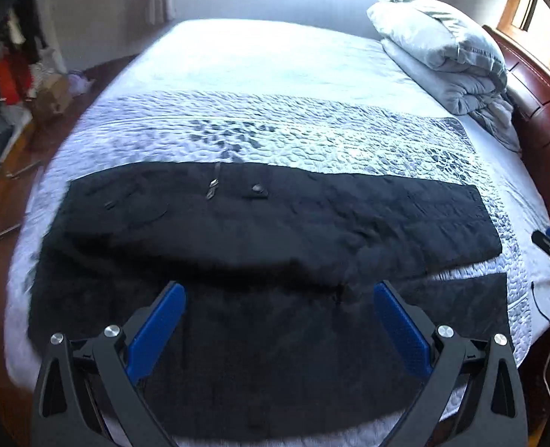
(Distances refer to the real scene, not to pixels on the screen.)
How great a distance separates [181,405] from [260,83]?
742 mm

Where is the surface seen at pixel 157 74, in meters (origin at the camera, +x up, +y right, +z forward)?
(0.492, -0.393, 0.576)

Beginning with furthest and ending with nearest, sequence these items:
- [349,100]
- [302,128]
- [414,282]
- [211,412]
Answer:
[349,100] → [302,128] → [414,282] → [211,412]

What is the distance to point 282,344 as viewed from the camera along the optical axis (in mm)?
247

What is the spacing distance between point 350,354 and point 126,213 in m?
0.381

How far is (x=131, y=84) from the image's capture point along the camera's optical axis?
54.2 centimetres

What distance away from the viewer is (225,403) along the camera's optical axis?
0.670ft

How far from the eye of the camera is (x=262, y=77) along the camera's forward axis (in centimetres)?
60.5

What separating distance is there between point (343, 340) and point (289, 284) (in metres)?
0.105

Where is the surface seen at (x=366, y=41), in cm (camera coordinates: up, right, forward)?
(104.9, 52.5, 94.1)

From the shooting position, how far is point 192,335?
0.794ft

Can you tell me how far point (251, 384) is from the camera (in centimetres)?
21.9

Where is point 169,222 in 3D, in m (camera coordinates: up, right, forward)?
(0.001, -0.148, 0.302)

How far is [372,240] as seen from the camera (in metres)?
0.330

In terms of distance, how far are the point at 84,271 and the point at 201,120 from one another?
0.385 m

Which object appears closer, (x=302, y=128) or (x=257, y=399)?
(x=257, y=399)

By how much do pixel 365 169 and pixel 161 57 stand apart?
86.3 cm

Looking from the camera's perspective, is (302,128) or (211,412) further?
(302,128)

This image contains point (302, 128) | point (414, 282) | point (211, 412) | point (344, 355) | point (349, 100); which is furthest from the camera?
point (349, 100)

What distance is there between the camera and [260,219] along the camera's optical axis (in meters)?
0.323

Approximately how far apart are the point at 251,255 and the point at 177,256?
10.0 cm

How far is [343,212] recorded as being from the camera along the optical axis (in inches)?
13.77

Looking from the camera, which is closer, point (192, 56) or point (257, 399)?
point (257, 399)
